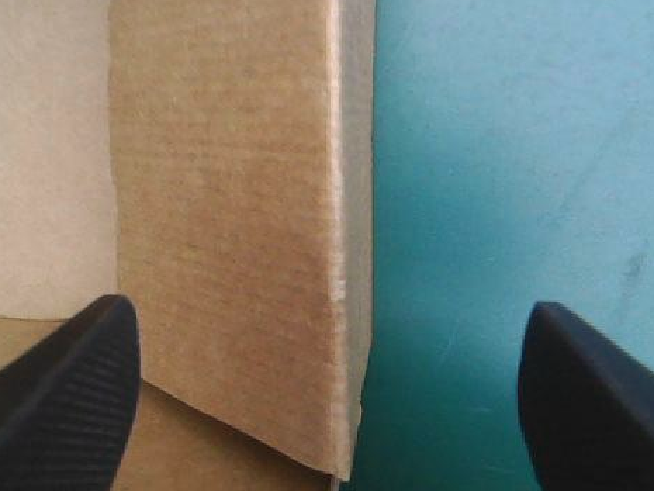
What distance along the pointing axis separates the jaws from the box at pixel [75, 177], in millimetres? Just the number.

154

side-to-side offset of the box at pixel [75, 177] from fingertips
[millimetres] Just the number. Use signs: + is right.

-100

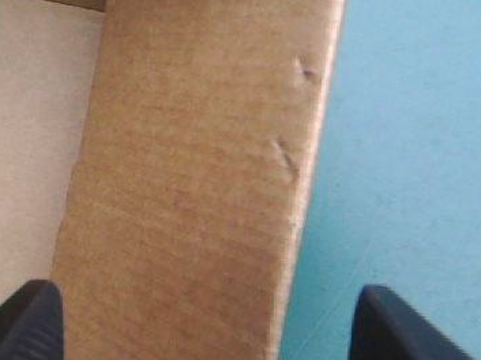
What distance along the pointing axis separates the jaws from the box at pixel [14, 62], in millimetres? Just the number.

157

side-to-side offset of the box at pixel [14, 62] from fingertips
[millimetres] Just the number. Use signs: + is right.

-74

